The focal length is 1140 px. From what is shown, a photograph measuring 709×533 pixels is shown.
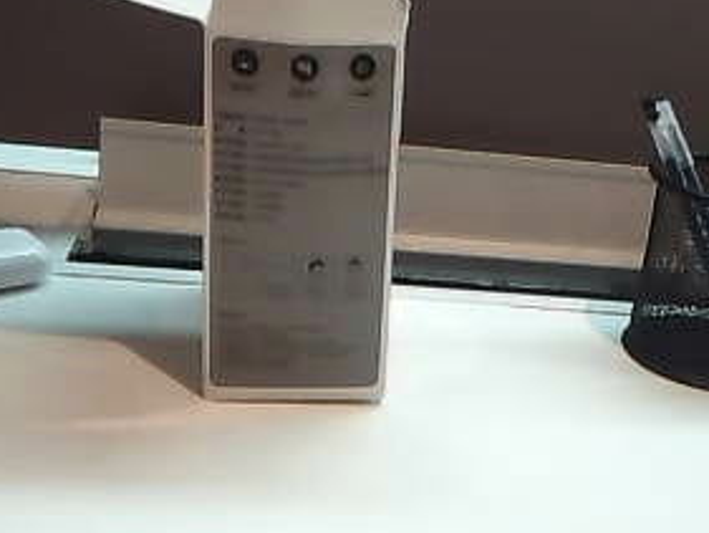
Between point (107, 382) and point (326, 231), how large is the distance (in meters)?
0.12

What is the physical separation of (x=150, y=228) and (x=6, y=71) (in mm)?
133

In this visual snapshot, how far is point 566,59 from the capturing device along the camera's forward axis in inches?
28.08

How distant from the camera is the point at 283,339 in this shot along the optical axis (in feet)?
1.64

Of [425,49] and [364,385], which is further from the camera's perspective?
[425,49]

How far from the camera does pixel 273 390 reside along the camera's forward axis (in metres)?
0.51

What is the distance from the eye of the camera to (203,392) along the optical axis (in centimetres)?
51.0

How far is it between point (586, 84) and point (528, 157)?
0.197 feet

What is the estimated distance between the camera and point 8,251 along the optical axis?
59.1 centimetres

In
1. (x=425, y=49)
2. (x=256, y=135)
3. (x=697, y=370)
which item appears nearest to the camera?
(x=256, y=135)

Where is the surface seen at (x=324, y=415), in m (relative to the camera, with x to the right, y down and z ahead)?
(-0.013, 0.065, 0.503)

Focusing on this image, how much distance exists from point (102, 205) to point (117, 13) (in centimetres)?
11.6

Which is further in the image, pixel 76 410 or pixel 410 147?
pixel 410 147

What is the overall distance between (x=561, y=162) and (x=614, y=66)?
0.07 m

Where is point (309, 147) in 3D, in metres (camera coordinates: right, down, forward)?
(-0.018, -0.048, 0.464)

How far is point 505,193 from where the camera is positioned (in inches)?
28.27

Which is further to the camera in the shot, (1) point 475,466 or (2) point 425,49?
(2) point 425,49

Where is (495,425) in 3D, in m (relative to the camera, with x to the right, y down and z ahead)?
(0.063, 0.071, 0.507)

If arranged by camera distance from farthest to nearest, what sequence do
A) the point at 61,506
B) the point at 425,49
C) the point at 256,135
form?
the point at 425,49 > the point at 256,135 > the point at 61,506

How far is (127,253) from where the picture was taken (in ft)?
2.13

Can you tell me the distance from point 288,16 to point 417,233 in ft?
0.97

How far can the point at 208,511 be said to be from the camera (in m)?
0.43

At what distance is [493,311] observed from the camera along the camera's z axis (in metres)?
0.62
